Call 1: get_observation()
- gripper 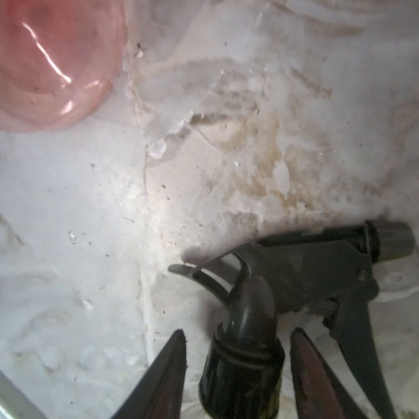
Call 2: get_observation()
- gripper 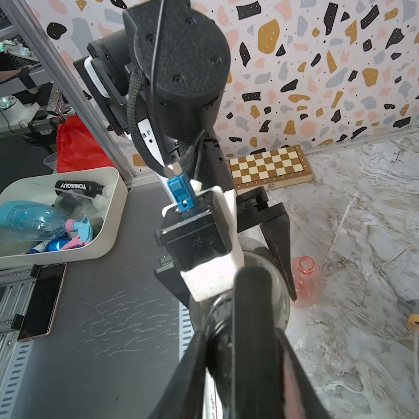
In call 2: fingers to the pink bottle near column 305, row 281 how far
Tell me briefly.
About 36.0 cm from the pink bottle near column 305, row 281.
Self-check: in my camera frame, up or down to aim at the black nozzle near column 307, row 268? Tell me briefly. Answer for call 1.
Looks like up.
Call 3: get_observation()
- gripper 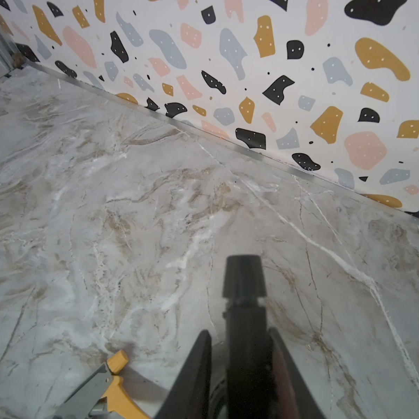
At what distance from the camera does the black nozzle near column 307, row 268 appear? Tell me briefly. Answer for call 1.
It's 9.2 cm away.
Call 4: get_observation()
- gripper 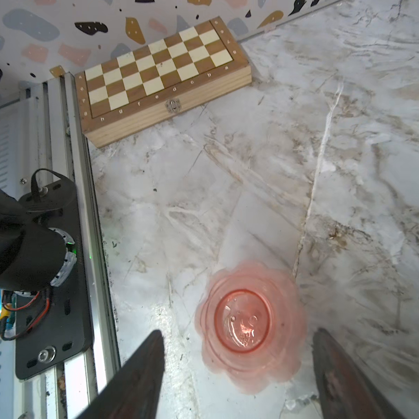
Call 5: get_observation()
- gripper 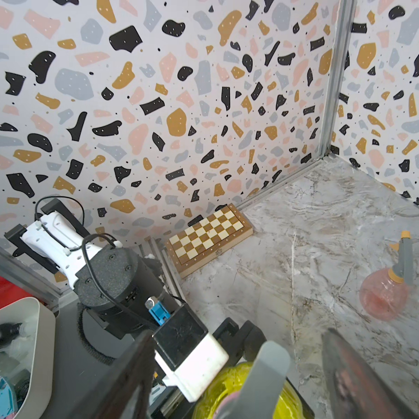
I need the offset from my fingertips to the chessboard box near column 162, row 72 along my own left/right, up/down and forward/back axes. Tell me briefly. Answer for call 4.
Head 11.3 cm left, 10.0 cm up and 31.6 cm forward.
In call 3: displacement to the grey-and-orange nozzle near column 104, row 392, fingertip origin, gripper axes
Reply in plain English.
12.4 cm left, 14.9 cm down and 5.9 cm forward to reach the grey-and-orange nozzle near column 104, row 392.
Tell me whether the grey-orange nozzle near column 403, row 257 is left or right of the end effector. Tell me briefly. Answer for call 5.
I'm going with right.
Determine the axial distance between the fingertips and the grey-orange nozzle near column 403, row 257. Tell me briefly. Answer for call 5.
The grey-orange nozzle near column 403, row 257: 28.2 cm.
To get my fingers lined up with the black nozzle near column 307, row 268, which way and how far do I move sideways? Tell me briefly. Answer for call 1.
My estimate is 2.6 cm right.
